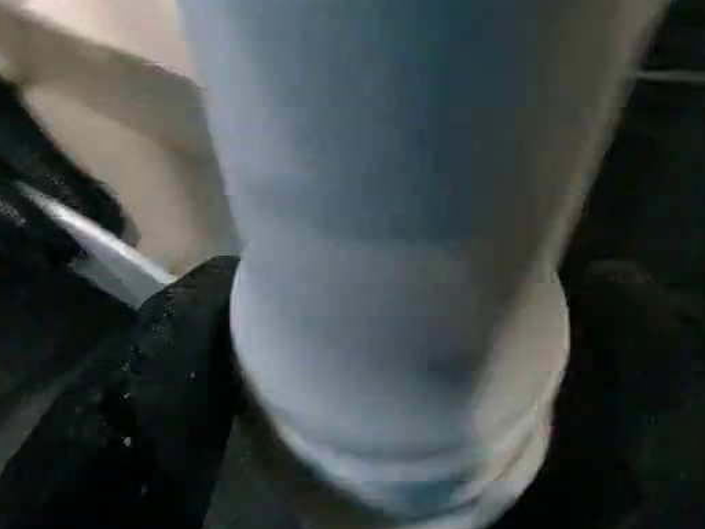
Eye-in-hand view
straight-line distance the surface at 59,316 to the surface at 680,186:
0.247 m
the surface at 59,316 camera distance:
0.179 m
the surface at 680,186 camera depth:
0.228 m
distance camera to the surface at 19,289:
0.186 m
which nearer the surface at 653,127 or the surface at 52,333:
The surface at 52,333
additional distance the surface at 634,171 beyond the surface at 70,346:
0.064 m
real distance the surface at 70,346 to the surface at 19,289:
0.033 m
